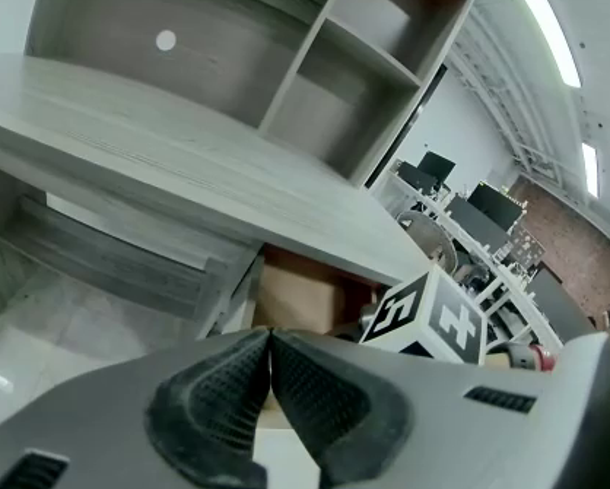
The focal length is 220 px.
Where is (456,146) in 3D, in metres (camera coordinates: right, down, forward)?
(2.452, -1.462, 3.056)

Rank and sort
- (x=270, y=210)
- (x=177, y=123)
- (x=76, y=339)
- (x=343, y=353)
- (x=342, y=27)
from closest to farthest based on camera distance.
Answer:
(x=343, y=353)
(x=270, y=210)
(x=177, y=123)
(x=342, y=27)
(x=76, y=339)

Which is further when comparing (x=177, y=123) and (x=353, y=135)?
(x=353, y=135)

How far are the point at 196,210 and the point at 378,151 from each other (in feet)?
1.497

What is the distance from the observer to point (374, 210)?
0.411m

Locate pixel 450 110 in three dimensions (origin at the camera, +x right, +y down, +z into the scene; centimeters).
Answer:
(224.1, -189.4, 272.0)

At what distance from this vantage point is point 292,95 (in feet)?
1.462

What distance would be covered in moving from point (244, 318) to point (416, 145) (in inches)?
144.61

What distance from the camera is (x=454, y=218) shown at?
84.26 inches

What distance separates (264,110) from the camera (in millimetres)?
453

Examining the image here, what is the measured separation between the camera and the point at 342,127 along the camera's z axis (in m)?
0.515

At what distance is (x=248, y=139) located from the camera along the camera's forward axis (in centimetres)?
34.2

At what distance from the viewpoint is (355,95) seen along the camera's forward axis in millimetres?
472

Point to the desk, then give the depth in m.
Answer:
(134,136), 0.147 m

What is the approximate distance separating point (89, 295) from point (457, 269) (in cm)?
296.6

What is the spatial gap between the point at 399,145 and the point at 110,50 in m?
3.471

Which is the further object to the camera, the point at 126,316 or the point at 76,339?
the point at 126,316

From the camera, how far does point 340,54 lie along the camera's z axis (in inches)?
15.89
